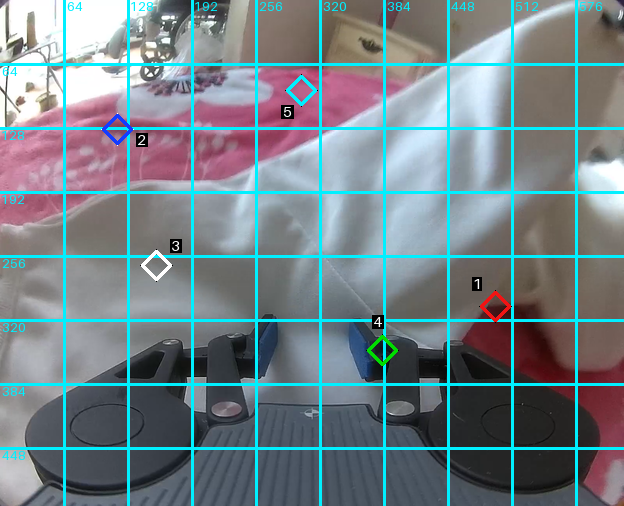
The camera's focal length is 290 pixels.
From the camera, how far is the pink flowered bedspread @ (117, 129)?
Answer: 224 millimetres
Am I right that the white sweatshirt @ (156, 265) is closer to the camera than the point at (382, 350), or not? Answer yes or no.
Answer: no
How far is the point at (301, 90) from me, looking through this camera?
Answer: 351 millimetres
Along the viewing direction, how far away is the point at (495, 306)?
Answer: 202 millimetres
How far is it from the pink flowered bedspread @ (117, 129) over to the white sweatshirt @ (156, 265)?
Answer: 183 millimetres
